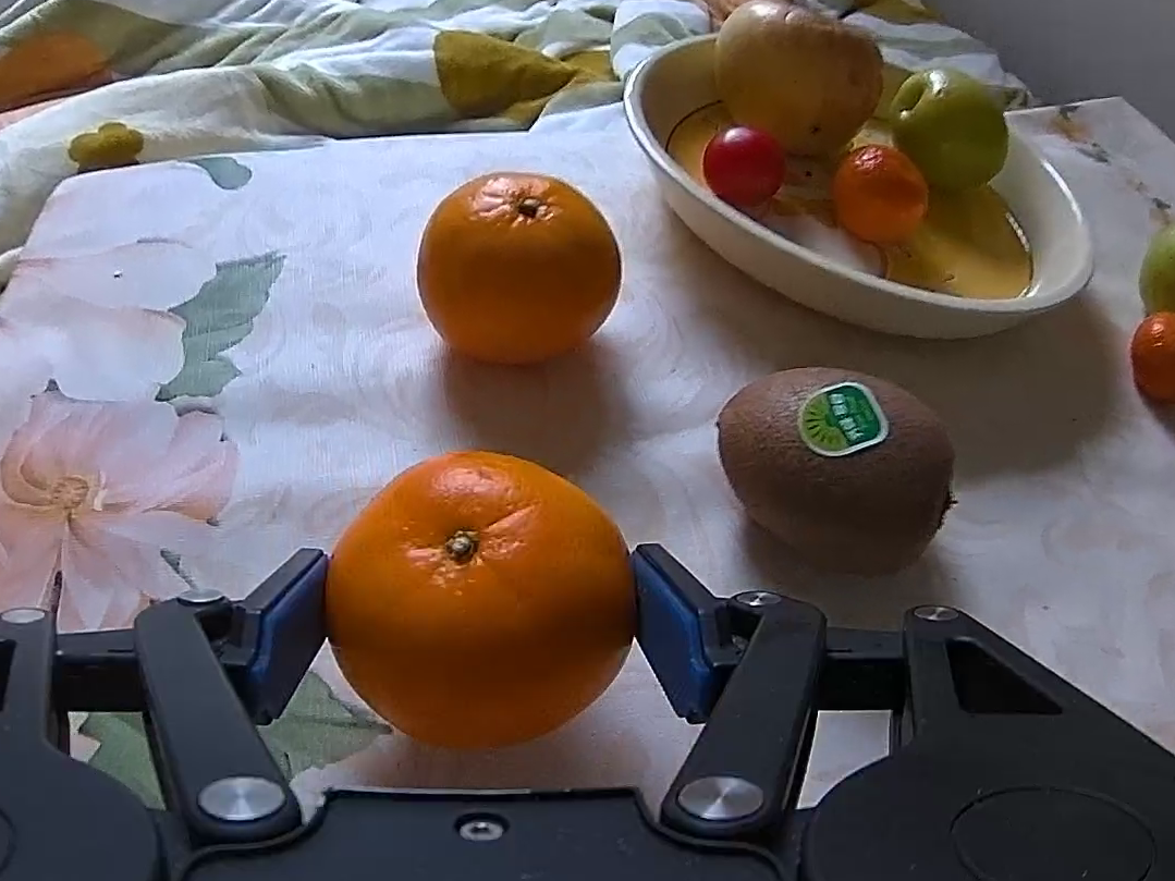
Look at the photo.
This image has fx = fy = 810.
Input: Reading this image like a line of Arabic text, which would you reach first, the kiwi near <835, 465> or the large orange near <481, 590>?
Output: the kiwi
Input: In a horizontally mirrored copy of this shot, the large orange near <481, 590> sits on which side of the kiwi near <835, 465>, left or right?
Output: right
